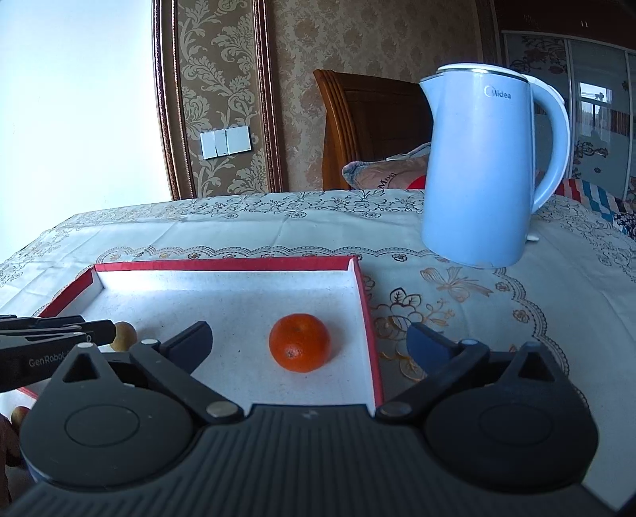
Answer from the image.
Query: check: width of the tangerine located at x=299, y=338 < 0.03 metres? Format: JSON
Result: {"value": false}
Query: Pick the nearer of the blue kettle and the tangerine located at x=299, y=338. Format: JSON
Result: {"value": "tangerine"}
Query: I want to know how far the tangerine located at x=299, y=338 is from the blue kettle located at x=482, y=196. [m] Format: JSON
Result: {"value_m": 0.251}
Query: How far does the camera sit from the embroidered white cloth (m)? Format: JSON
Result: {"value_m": 0.273}
